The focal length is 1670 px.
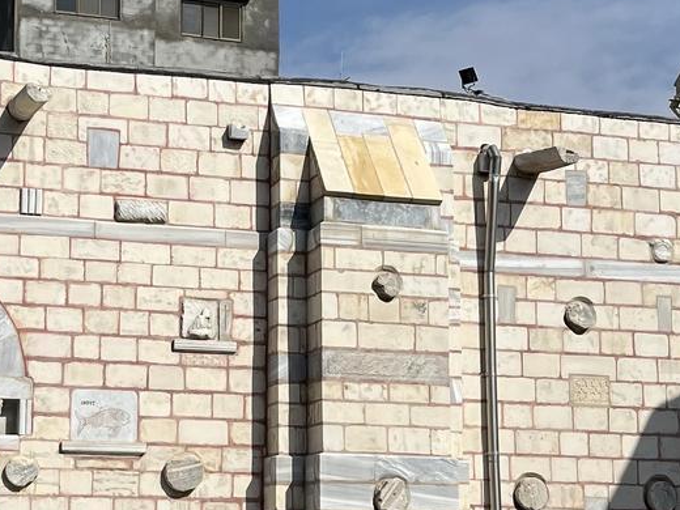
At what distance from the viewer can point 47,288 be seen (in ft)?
40.8

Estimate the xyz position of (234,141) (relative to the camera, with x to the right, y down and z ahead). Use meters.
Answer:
(-0.84, -0.90, 13.26)

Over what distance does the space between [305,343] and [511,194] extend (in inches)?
94.4

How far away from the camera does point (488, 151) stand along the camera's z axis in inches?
546

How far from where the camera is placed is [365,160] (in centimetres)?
1328

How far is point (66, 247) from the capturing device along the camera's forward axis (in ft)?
41.2

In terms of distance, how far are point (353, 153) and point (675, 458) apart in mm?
3749

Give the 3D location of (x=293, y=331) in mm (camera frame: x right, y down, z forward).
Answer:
(-361, 593, 12952)

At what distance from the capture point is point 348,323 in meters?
12.8

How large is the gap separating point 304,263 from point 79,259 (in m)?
1.78

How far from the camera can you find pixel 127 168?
12893 millimetres

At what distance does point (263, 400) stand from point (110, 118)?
8.22 feet

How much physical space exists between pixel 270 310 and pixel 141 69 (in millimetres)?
2137

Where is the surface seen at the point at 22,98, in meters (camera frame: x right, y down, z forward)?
(-2.35, -1.16, 12.23)

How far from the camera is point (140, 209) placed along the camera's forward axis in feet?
42.1

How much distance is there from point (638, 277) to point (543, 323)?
1.02 metres

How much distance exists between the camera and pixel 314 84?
1366 centimetres

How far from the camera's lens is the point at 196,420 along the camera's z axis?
12.7 metres
